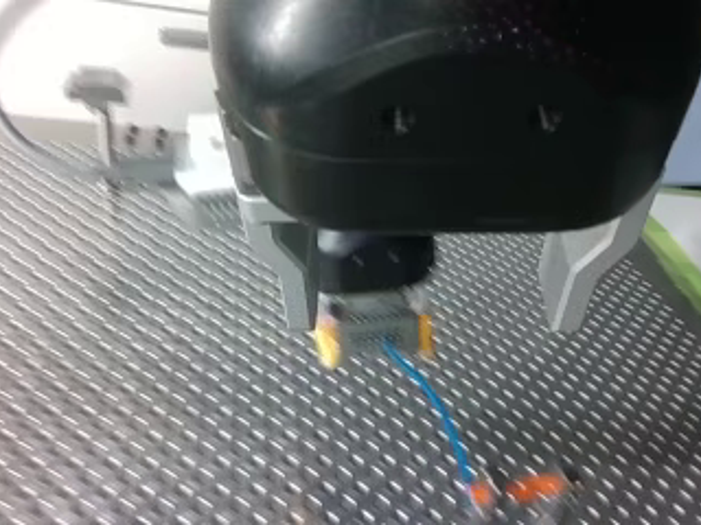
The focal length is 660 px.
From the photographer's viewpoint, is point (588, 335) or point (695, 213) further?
point (695, 213)

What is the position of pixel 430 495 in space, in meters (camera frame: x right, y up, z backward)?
(0.047, -0.138, -0.389)

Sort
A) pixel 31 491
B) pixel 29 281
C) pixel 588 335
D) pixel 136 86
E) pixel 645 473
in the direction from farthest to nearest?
pixel 136 86 > pixel 588 335 > pixel 29 281 > pixel 645 473 > pixel 31 491

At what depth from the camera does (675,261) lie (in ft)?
2.281

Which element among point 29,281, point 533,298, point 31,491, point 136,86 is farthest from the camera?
point 136,86

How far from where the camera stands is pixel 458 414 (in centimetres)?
45.2

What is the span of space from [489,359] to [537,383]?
4.0cm

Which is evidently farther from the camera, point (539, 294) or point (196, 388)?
point (539, 294)

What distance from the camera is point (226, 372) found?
1.509 feet

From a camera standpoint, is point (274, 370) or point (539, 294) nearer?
point (274, 370)

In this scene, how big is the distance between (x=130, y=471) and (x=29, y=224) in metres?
0.287

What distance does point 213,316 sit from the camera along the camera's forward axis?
50.5 centimetres

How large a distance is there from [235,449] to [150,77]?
1.760ft

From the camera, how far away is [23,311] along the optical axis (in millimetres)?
480

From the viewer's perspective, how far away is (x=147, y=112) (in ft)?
2.669

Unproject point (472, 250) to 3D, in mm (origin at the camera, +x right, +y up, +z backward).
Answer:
(120, 12, -649)

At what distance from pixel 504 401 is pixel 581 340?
119mm

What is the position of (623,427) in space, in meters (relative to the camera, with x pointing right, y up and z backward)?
(0.194, -0.118, -0.463)

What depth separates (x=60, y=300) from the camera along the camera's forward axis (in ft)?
1.626

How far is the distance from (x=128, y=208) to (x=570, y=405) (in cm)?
42.0

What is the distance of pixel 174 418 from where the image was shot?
0.415 meters

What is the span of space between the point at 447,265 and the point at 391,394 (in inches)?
7.62

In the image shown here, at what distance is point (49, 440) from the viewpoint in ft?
1.276
